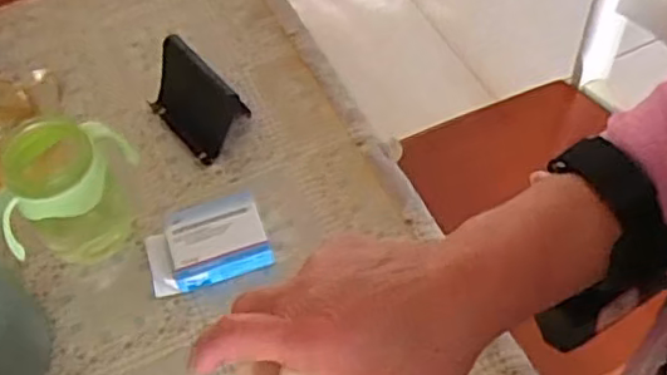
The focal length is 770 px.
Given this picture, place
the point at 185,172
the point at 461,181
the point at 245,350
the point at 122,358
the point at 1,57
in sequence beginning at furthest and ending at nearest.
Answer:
the point at 461,181 > the point at 1,57 > the point at 185,172 > the point at 122,358 > the point at 245,350

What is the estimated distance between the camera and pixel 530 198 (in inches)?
14.71

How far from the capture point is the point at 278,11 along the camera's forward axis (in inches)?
31.22

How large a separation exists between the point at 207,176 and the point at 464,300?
376 mm

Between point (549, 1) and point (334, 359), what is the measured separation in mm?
1759

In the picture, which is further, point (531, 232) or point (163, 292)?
point (163, 292)

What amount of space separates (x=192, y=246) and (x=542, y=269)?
1.102 ft

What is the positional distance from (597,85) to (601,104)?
1.14 inches

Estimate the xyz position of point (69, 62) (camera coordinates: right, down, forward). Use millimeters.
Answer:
(-258, -122, 757)

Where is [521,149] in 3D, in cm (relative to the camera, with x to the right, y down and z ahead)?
(25.6, -5.1, 106.3)

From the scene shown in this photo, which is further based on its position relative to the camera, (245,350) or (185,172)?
(185,172)

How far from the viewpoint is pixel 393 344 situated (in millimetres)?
345

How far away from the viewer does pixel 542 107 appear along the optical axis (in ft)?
3.66

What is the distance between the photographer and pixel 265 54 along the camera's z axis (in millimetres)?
764

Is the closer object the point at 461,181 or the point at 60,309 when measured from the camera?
the point at 60,309

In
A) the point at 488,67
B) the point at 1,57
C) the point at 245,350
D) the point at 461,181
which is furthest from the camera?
the point at 488,67

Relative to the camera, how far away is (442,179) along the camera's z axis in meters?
1.04

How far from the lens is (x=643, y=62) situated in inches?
43.62

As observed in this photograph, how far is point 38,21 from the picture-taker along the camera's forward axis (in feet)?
2.65

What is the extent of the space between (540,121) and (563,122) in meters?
0.03

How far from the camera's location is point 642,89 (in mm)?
1137

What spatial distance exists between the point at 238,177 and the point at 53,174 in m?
0.17

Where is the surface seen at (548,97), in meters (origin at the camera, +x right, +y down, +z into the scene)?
(0.308, -0.129, 1.123)
